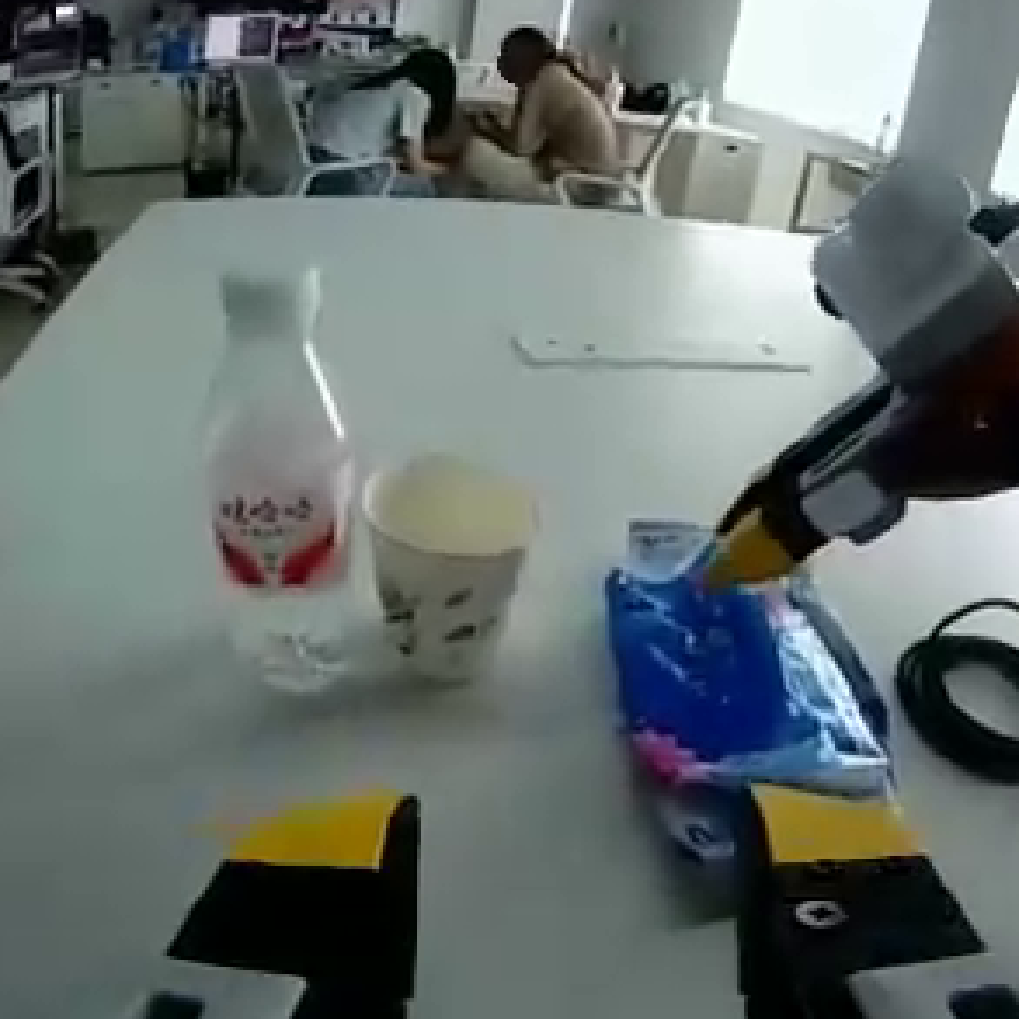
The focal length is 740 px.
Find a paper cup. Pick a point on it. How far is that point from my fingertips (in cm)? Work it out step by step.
Where the fingertips would meet: pixel (563, 759), depth ≈ 12.4 cm
Paper cup: pixel (453, 526), depth ≈ 30.0 cm
Ahead = object depth - fingertip depth = 30.0 - 12.4 = 17.6 cm
Right of the fingertips ≈ -4.9 cm
Down from the fingertips ≈ -3.0 cm
Distance = √(ahead² + right² + down²) = √(17.6² + (-4.9)² + (-3.0)²) = 18.5 cm
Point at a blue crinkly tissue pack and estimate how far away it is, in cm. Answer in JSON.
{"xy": [745, 690], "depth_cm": 29.8}
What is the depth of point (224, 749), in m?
0.254
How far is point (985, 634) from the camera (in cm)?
38.7
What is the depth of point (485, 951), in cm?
20.8
